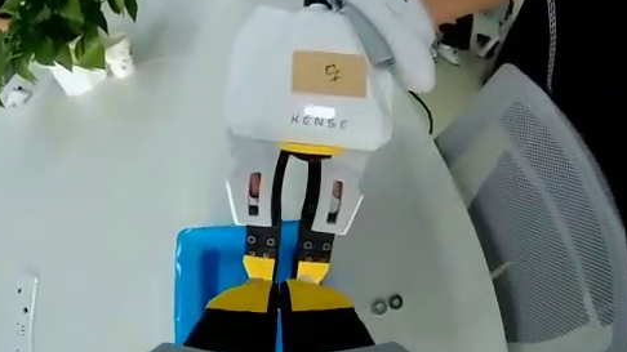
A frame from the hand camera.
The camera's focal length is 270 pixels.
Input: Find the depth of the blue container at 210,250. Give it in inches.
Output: Relative to the camera, the blue container at 210,250 sits at a depth of 10.2 in.
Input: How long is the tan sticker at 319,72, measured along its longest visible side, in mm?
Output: Judging from the image, the tan sticker at 319,72 is about 25 mm long.
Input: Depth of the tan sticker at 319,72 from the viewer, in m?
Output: From the lens, the tan sticker at 319,72 is about 0.085 m away.
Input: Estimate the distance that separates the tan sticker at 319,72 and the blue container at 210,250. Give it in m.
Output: The tan sticker at 319,72 and the blue container at 210,250 sit about 0.228 m from each other.
